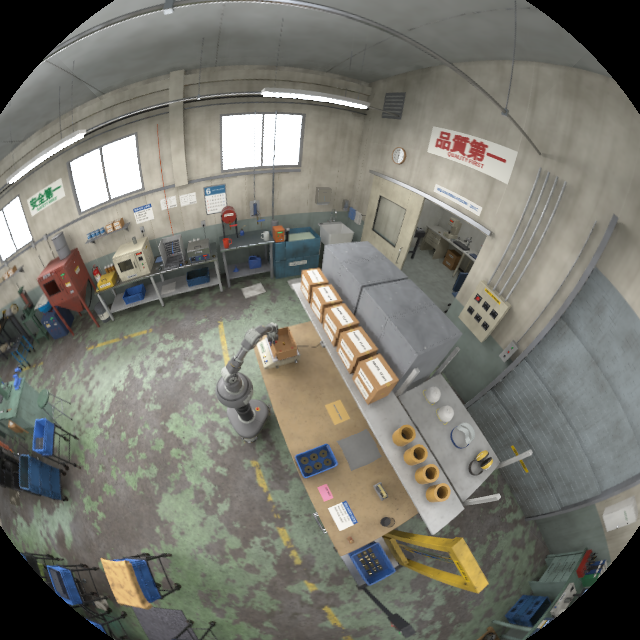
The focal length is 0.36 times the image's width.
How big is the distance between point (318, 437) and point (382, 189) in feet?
12.42

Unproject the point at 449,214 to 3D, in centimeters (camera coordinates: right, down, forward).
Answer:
(377.7, -307.7, 545.5)

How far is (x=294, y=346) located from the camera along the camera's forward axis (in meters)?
2.08

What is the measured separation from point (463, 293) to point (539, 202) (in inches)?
61.92

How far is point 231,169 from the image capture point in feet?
10.05

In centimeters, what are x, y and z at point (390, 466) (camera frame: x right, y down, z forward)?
(56.9, 118.2, 152.8)

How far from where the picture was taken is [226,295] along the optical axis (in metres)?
3.98

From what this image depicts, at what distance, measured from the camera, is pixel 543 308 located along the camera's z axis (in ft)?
5.21

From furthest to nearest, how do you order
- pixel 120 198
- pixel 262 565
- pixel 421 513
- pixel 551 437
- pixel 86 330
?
pixel 86 330
pixel 120 198
pixel 551 437
pixel 262 565
pixel 421 513

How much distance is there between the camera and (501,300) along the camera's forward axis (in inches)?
79.02

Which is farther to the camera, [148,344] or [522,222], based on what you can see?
[148,344]

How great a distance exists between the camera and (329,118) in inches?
116.76

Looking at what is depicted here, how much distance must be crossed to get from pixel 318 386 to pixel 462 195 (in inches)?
110.25

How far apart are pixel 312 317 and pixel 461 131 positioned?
2.92 meters

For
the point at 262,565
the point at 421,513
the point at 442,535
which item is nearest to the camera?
the point at 421,513

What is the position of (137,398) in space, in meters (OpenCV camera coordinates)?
(-2.561, 1.102, 2.366)

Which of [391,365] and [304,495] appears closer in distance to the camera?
[391,365]

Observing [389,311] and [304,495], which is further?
[304,495]

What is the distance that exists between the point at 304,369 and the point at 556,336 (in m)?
2.65

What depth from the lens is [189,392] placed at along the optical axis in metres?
2.61

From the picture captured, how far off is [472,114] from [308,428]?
3840mm

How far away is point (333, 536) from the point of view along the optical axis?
111.4 cm

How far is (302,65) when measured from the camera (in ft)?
6.50
